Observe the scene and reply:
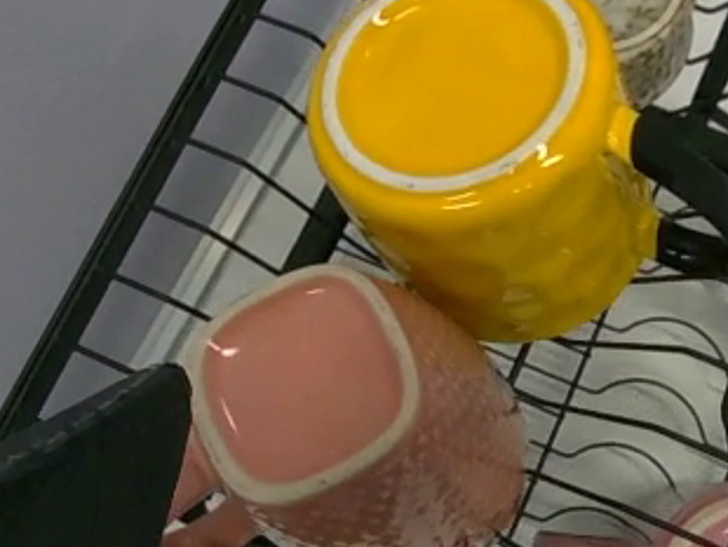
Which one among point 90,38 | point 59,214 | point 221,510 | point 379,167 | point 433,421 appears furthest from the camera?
point 59,214

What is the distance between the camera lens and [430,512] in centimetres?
21.7

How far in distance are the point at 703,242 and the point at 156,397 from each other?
0.172m

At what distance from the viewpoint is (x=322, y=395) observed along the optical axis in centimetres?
19.7

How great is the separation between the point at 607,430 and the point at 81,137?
0.296 metres

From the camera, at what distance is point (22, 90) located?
0.392m

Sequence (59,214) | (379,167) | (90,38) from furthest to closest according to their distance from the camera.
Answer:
(59,214) > (90,38) > (379,167)

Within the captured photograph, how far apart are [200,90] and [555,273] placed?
127mm

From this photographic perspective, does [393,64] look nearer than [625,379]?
Yes

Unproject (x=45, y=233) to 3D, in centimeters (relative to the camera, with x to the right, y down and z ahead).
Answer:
(-14.6, -1.9, 45.1)

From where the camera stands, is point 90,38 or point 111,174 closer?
point 90,38

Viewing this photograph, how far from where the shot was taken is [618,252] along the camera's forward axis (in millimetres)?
252

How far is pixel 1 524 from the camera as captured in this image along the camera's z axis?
0.100 metres

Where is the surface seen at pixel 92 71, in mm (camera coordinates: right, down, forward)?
(-118, -90, 426)

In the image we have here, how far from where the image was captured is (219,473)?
0.201 m

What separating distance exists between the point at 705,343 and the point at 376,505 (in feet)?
1.060

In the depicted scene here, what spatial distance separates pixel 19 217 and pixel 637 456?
12.55 inches

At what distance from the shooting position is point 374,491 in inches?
7.79

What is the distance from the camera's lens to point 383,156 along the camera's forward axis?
224 mm

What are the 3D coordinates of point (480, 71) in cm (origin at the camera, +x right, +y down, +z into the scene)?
(2.9, -5.0, 22.5)

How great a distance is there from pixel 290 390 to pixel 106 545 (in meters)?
0.077

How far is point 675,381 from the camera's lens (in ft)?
1.544

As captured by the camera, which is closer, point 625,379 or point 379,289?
point 379,289
